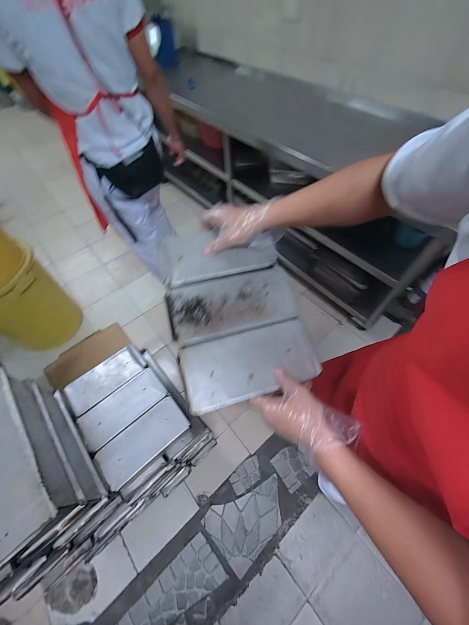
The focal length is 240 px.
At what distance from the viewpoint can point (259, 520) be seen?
104.8cm

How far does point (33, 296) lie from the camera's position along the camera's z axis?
4.177 ft

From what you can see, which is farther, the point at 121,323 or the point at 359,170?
the point at 121,323

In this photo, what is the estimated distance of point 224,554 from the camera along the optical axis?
99.5 cm

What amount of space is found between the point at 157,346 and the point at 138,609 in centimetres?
114.8

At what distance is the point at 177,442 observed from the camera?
0.746m

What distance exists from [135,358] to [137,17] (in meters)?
1.145

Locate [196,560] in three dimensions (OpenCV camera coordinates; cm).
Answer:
(-15.4, 100.1, 98.3)

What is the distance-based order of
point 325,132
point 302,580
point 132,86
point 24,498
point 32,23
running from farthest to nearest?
point 325,132 > point 302,580 > point 132,86 > point 32,23 > point 24,498

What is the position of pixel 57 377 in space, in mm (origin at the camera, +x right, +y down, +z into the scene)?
(-1081, 395, 1490)

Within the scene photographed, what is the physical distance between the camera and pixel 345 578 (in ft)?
3.091

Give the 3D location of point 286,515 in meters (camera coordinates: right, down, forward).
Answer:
(0.226, 0.882, 1.059)

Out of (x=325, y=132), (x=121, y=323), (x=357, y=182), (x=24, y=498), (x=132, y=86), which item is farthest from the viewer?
(x=121, y=323)

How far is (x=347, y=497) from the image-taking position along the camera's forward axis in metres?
0.318

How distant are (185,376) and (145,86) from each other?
3.644 feet

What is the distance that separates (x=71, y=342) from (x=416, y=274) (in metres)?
1.971

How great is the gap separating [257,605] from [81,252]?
2466mm

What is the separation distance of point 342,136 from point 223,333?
1459 millimetres

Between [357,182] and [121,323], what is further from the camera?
[121,323]

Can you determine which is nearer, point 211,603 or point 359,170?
point 359,170

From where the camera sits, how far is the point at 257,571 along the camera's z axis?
97.7 cm

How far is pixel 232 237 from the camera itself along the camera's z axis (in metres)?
0.479

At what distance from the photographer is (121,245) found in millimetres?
2106
